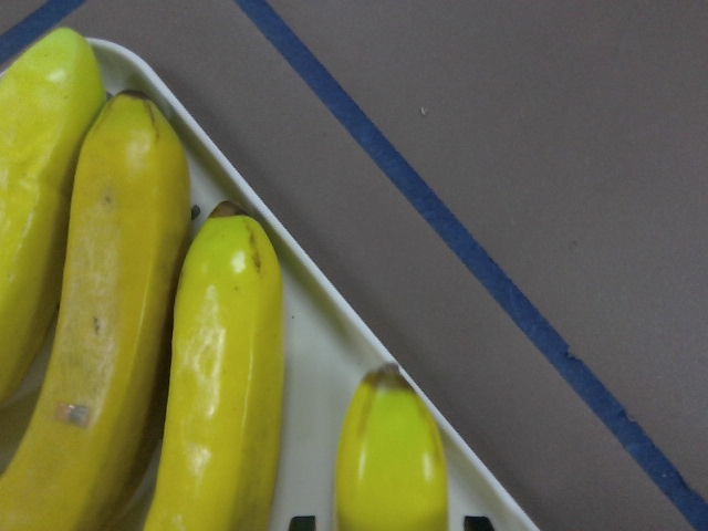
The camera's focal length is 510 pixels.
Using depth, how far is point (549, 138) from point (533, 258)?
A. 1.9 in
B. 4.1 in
A

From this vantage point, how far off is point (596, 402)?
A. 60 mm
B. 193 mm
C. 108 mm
B

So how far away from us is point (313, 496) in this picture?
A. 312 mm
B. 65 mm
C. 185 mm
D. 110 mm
C

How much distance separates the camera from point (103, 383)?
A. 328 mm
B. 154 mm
B

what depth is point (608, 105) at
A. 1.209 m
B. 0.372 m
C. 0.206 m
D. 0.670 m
C

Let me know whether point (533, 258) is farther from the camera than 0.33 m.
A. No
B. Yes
A

